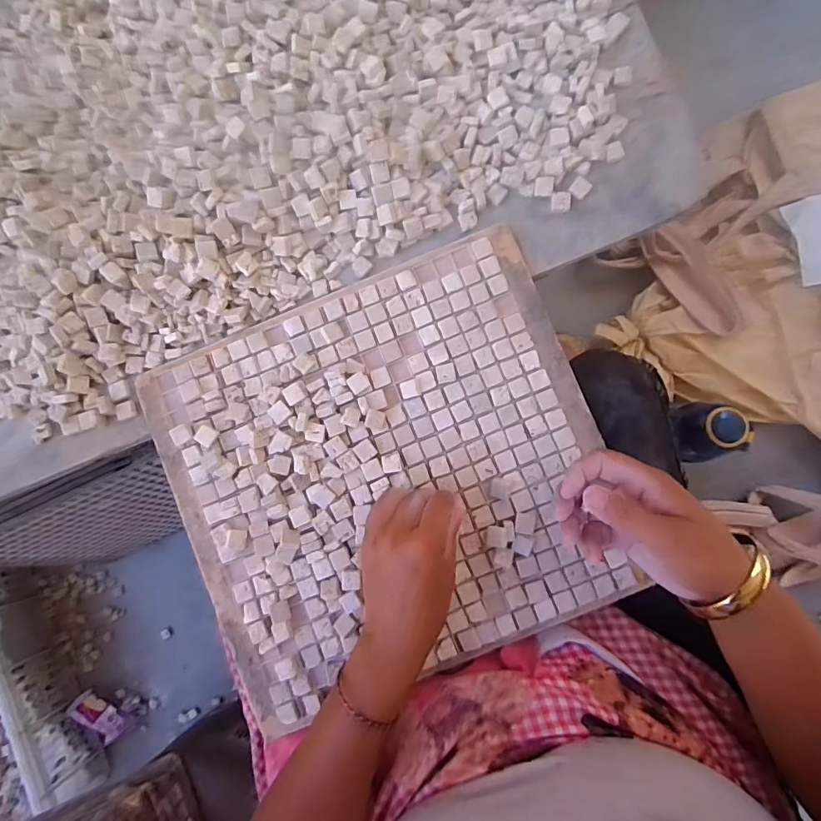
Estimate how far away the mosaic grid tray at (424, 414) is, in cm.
40.2
